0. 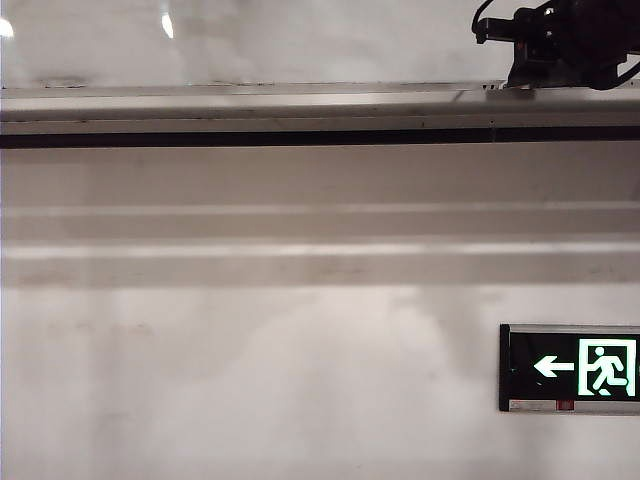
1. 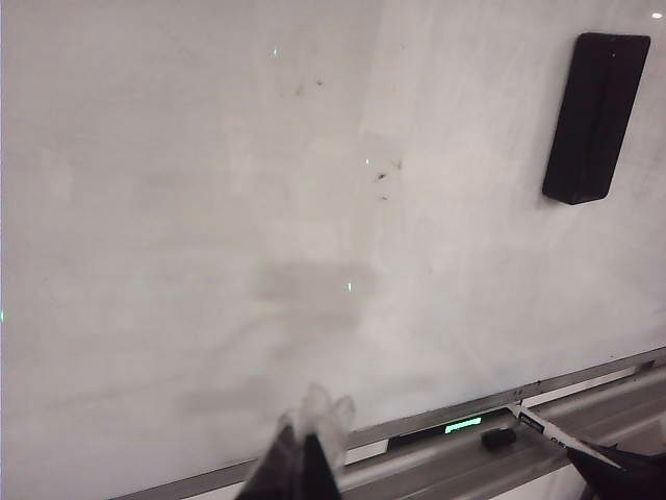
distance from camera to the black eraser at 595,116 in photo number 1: 13.7 inches.
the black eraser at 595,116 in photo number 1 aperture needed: 2.0 inches.
